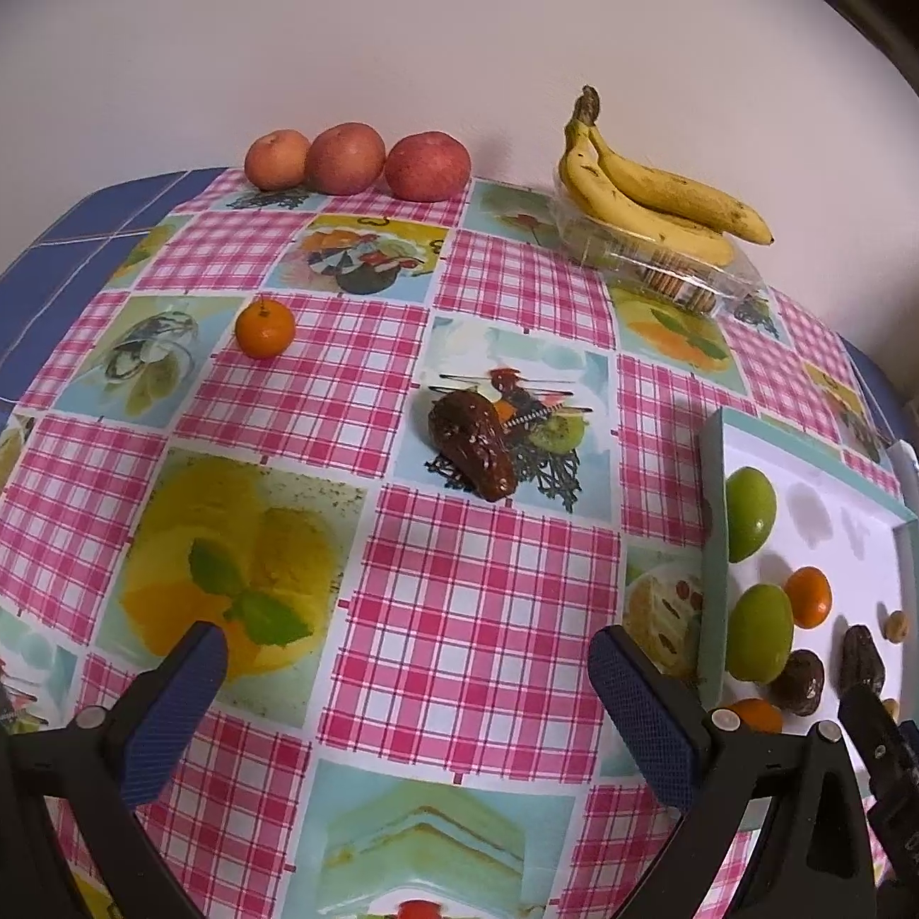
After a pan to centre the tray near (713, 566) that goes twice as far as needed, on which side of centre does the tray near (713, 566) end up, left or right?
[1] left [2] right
1
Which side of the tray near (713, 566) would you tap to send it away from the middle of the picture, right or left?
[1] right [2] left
2
